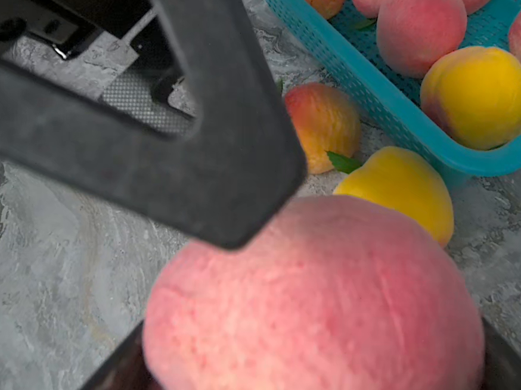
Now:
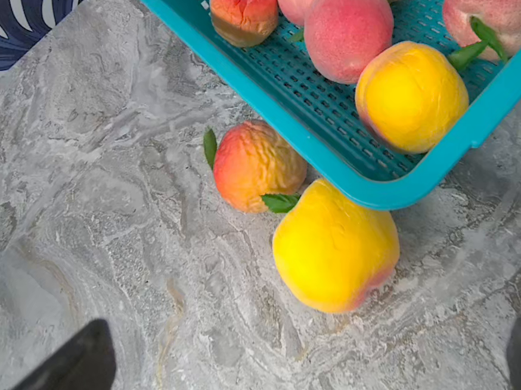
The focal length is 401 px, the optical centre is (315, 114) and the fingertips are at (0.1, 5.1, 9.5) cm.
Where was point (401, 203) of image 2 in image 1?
[490, 171]
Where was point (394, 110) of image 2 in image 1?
[470, 99]
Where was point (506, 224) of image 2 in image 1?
out of view
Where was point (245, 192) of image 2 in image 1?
[310, 144]
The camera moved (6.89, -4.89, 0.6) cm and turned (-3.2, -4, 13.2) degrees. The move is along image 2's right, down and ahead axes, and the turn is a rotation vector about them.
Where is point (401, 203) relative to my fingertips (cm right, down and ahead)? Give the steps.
Same point in image 1: (490, 171)
Lens distortion: small
With the camera's turn undone = (490, 171) rotated by (3.2, 4, -13.2) degrees = (530, 104)
Shift in x = 530 - 401 = 129 px
Pixels from centre = 530 - 315 = 215 px
Depth = (focal length × move right - pixels from centre × move ahead) / shift = (401 × 6.89 - 215 × 0.6) / 129 = (2762.89 - 129) / 129 = 2633.89 / 129 = 20.4 cm
Right of the camera ≈ 4.4 cm
Down from the camera ≈ 4.3 cm
Offset = (right, down, depth) - fingertips = (4.4, 4.3, 20.4) - (0.1, 5.1, 9.5) = (4.3, -0.8, 10.9) cm
Is that point where the fingertips would close? no
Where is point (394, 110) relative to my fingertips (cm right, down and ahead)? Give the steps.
Same point in image 1: (470, 99)
Lens distortion: small
With the camera's turn undone = (470, 99) rotated by (3.2, 4, -13.2) degrees = (493, 36)
Shift in x = 493 - 394 = 99 px
Pixels from centre = 493 - 315 = 178 px
Depth = (focal length × move right - pixels from centre × move ahead) / shift = (401 × 6.89 - 178 × 0.6) / 99 = (2762.89 - 106.8) / 99 = 2656.09 / 99 = 26.8 cm
Right of the camera = (x - centre x) × depth / focal length = (394 - 315) × 26.8 / 401 = 5.3 cm
Down from the camera = (y - centre y) × depth / focal length = (110 - 114) × 26.8 / 401 = -0.3 cm
Offset = (right, down, depth) - fingertips = (5.3, -0.3, 26.8) - (0.1, 5.1, 9.5) = (5.2, -5.4, 17.3) cm
Is that point where the fingertips would close? no
